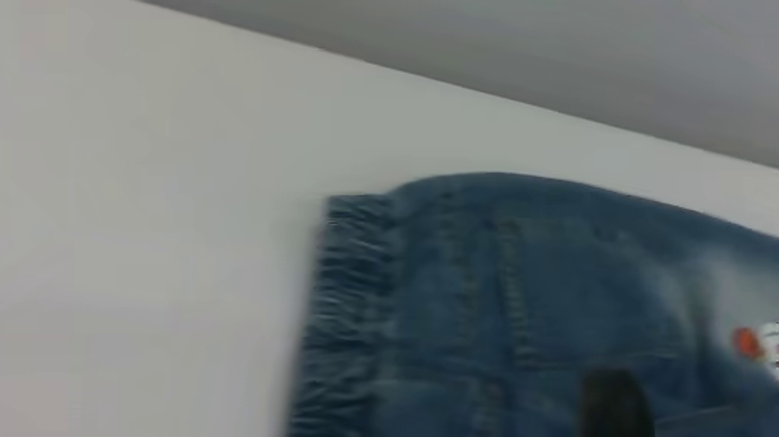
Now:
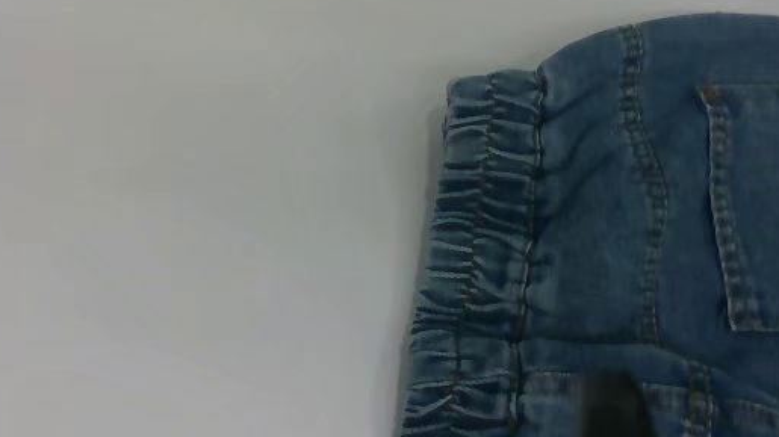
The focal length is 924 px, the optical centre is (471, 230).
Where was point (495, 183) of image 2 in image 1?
[356, 262]
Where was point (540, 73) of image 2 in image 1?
[388, 197]
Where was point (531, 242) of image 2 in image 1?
[380, 298]
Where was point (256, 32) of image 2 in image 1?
[190, 171]
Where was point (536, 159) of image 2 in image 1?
[385, 249]
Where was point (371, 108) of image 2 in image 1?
[270, 221]
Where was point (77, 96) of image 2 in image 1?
[64, 202]
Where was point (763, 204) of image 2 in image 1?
[538, 289]
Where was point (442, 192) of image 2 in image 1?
[319, 266]
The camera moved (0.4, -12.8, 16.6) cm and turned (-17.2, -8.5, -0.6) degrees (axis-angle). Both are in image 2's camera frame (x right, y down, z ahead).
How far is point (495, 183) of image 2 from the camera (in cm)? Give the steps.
Match in image 1: (356, 262)
Lens distortion: small
Corrected for the turn = (356, 262) rotated by (17.2, 8.5, 0.6) degrees = (494, -22)
Shift in y = -22 − 183 = -205 px
Pixels from centre = -22 − 230 = -252 px
Depth = (focal length × move down − pixels from centre × move ahead) ÷ shift = (924 × (-12.8) − (-252) × 16.6) ÷ (-205) = (-11827.2 − (-4183.2)) ÷ (-205) = -7644 ÷ (-205) = 37.3 cm
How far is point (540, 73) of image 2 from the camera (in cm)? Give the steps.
Match in image 1: (388, 197)
Lens distortion: small
Corrected for the turn = (388, 197) rotated by (17.2, 8.5, 0.6) degrees = (527, -93)
Shift in y = -93 − 73 = -166 px
Pixels from centre = -93 − 230 = -323 px
Depth = (focal length × move down − pixels from centre × move ahead) ÷ shift = (924 × (-12.8) − (-323) × 16.6) ÷ (-166) = (-11827.2 − (-5361.8)) ÷ (-166) = -6465.4 ÷ (-166) = 38.9 cm
